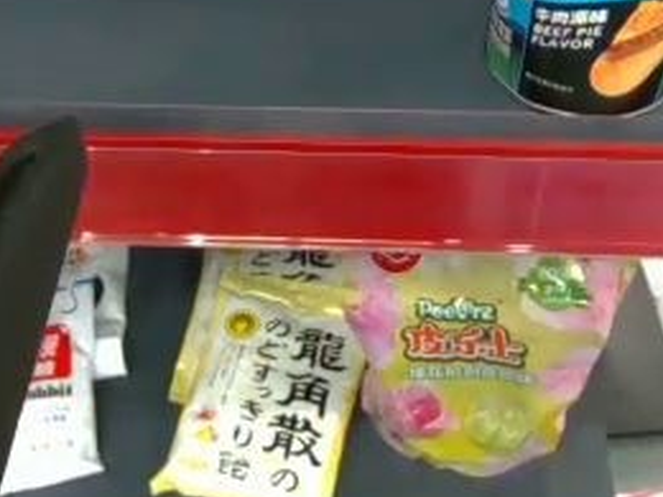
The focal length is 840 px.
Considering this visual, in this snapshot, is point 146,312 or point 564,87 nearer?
point 564,87

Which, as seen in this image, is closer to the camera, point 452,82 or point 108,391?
point 452,82

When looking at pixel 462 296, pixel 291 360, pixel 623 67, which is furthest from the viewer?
pixel 291 360

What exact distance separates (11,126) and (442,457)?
425 millimetres

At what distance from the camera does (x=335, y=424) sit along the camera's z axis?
639mm

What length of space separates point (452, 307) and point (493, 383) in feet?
0.217

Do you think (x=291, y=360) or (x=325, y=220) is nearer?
(x=325, y=220)

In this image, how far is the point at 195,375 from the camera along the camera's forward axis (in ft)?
2.187

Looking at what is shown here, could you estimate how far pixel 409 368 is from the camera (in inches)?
22.62

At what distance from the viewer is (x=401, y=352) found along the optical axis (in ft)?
1.859

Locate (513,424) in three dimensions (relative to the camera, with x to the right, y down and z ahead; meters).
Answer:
(0.123, 0.118, 0.587)

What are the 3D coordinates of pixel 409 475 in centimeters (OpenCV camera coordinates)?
(5.6, 16.3, 63.2)

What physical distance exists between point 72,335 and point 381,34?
0.442 metres

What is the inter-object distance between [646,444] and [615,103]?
0.974 metres

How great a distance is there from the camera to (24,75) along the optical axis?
29.9 cm

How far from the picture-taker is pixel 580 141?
10.57 inches

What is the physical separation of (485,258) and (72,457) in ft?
1.110

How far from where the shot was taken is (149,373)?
0.689 metres

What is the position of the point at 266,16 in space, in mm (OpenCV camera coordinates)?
(-24, -86, 314)

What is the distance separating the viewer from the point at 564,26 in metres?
0.243

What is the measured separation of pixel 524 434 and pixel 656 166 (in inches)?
14.29

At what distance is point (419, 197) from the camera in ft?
0.917

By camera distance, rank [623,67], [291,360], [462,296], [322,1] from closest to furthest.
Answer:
[623,67] → [322,1] → [462,296] → [291,360]
